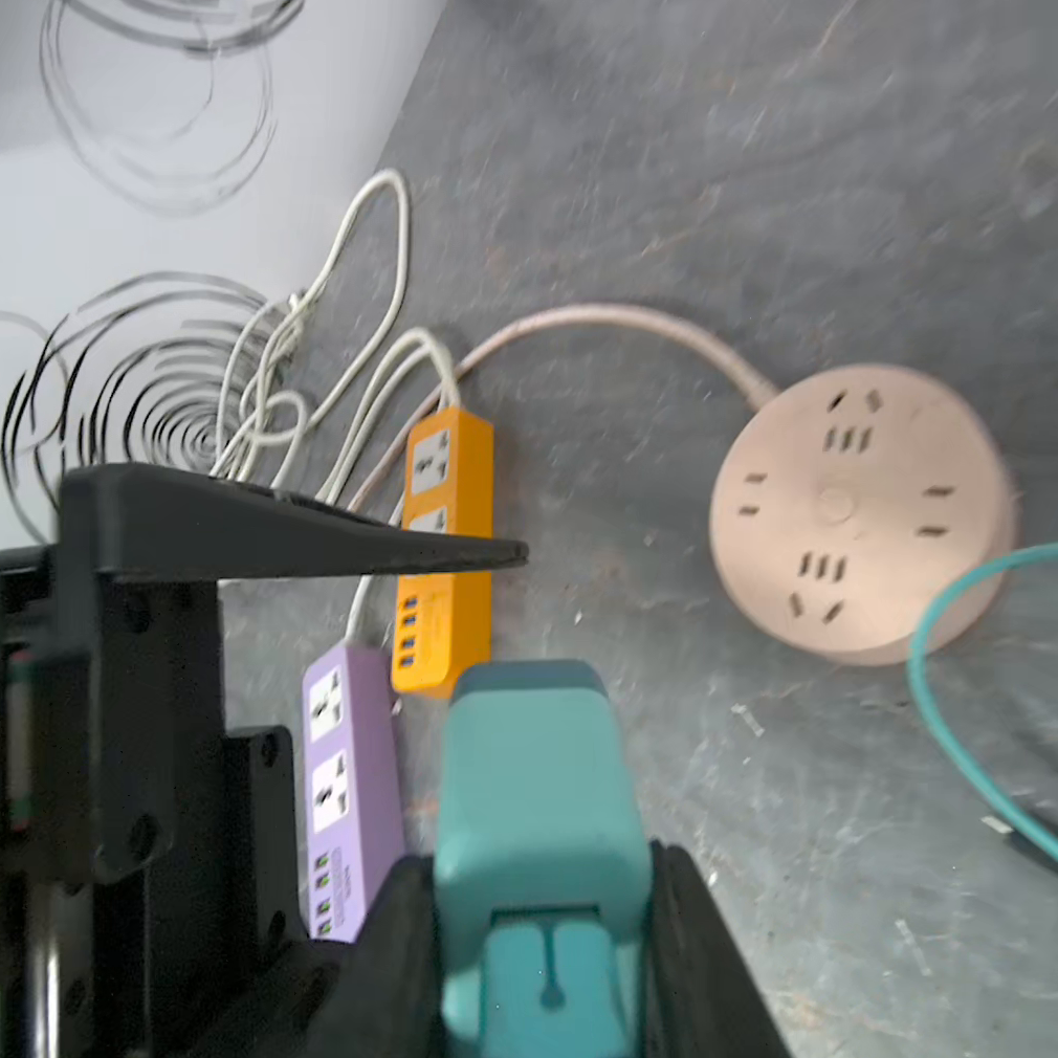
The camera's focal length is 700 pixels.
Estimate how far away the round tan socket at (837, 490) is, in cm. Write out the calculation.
Actual span ≈ 9.2 cm
Edges: (757, 413), (940, 590)
Span in the image = √((940 − 757)² + (590 − 413)²) = 255 px
Distance = focal length × actual span ÷ span in the image = 700 × 9.2 ÷ 255 = 25.3 cm
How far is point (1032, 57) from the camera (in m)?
0.283
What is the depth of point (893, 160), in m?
0.312
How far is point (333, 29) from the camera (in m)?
0.708
